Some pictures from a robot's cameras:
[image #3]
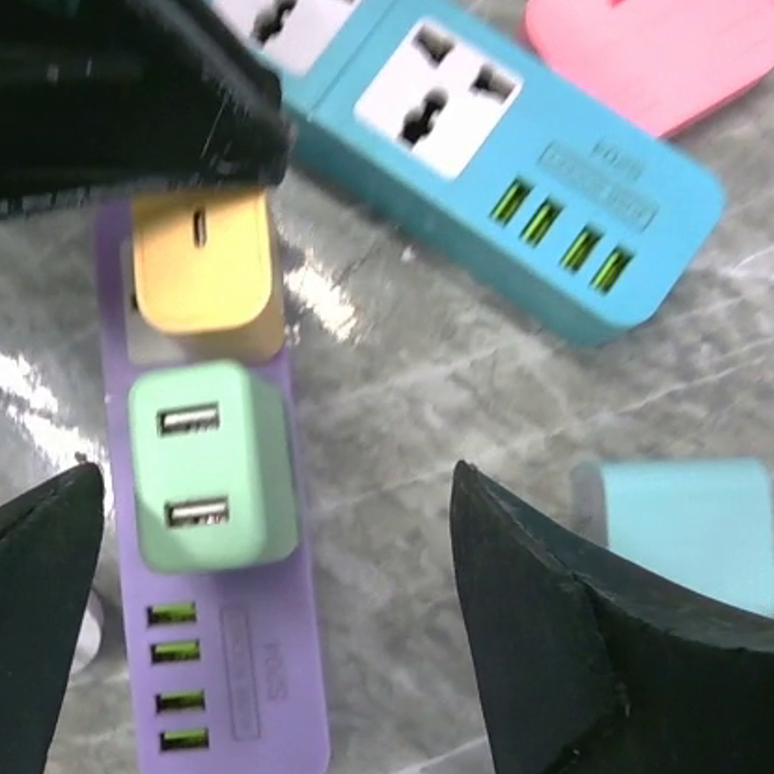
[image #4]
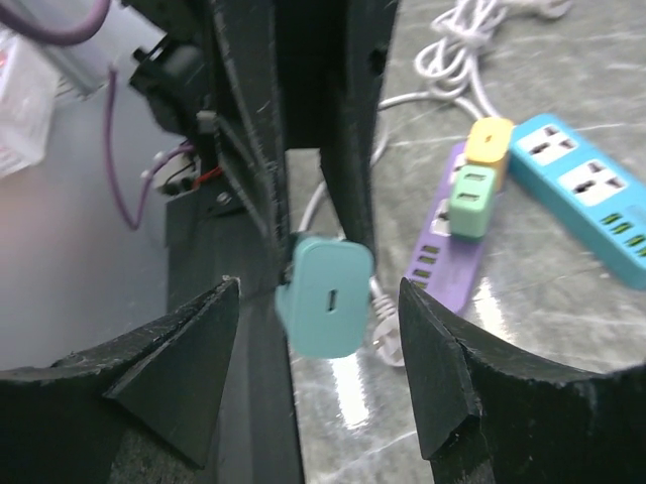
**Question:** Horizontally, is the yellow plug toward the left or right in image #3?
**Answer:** Left.

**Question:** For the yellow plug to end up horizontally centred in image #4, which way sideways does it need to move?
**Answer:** Left.

